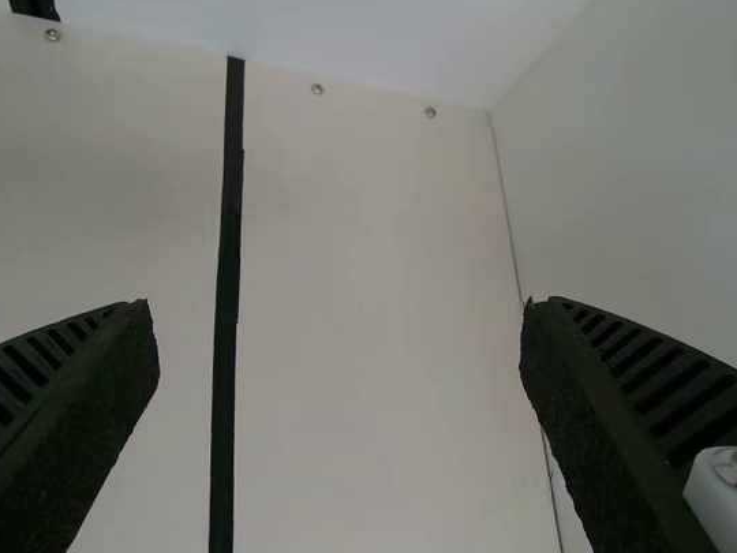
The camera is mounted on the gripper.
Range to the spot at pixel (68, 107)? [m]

Around 0.485 m.

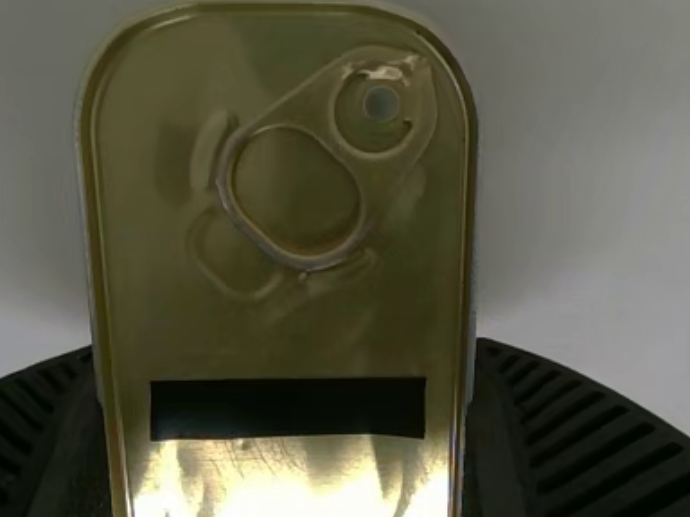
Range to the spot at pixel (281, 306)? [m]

Around 0.095 m.

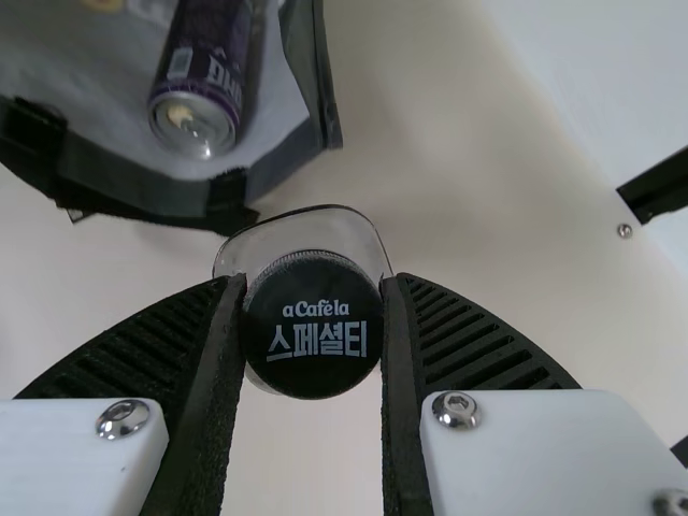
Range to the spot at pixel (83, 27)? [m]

Around 0.295 m.

